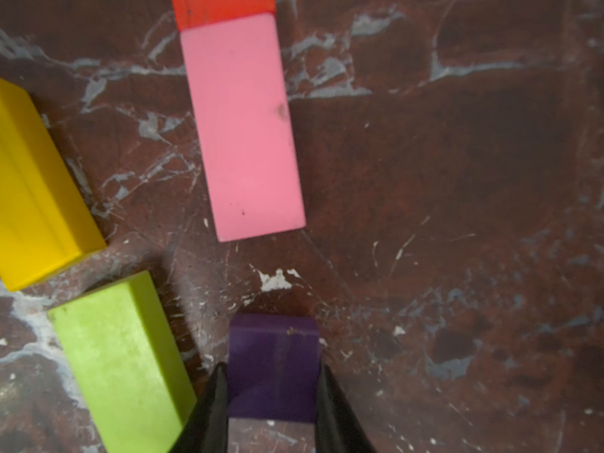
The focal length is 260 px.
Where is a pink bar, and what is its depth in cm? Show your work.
Pixel: (231, 51)
Endpoints: (198, 135), (289, 119)
Span in the image = sqrt((289 - 198)^2 + (135 - 119)^2) = 92 px
Physical span: about 2.8 cm
Depth = focal length * physical span / span in the image = 260 * 2.8 / 92 = 7.9 cm
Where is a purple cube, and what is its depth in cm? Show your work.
Pixel: (274, 361)
Endpoints: (228, 364), (319, 370)
Span in the image = sqrt((319 - 228)^2 + (370 - 364)^2) = 91 px
Physical span: about 3.0 cm
Depth = focal length * physical span / span in the image = 260 * 3.0 / 91 = 8.6 cm
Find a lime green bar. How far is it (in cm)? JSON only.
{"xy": [113, 326], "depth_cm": 8.5}
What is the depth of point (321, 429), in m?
0.080
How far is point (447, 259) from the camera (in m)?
0.097
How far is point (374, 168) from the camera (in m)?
0.093
